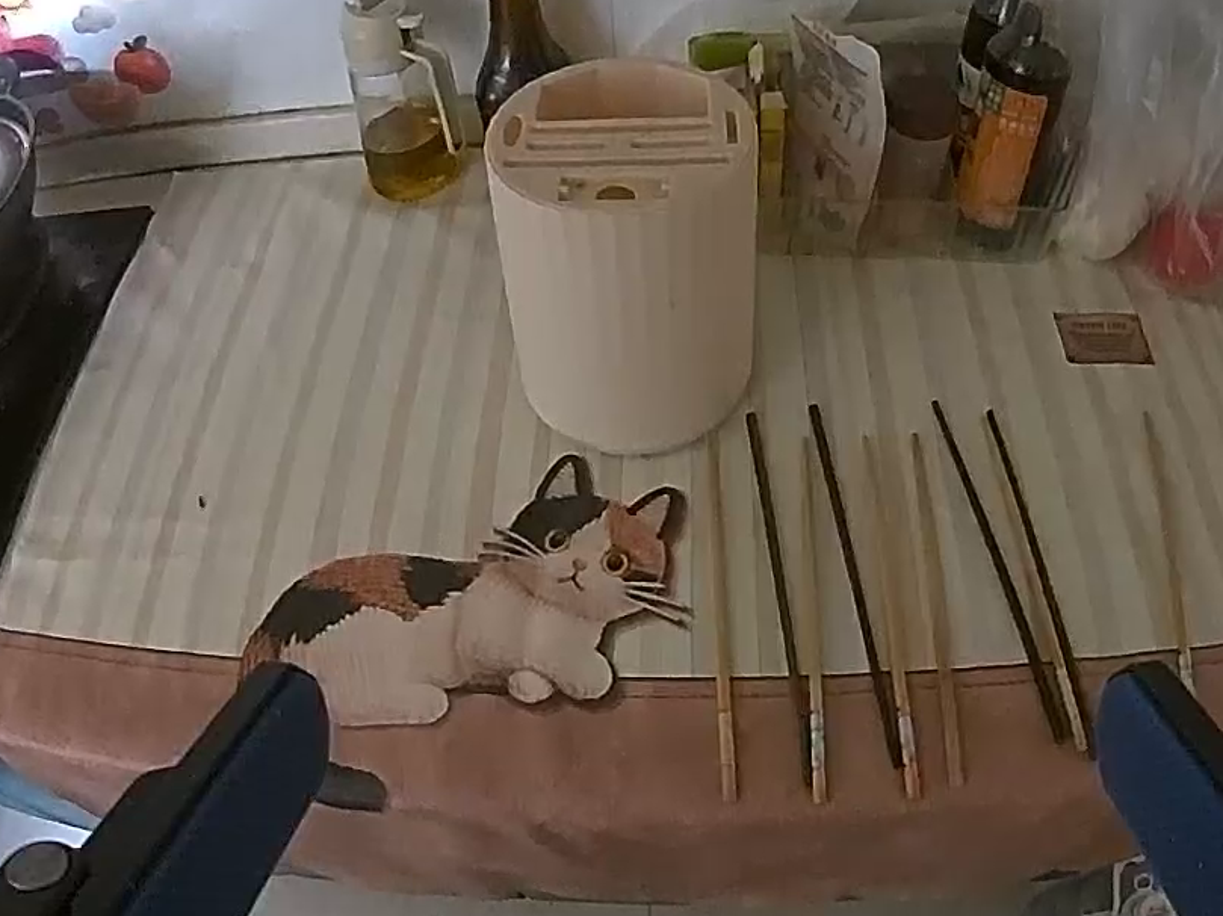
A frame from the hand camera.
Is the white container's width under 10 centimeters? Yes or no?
No
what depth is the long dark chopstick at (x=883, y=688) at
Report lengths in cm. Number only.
49.6
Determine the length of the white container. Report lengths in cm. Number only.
23.9
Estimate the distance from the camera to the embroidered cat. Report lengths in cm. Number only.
51.1
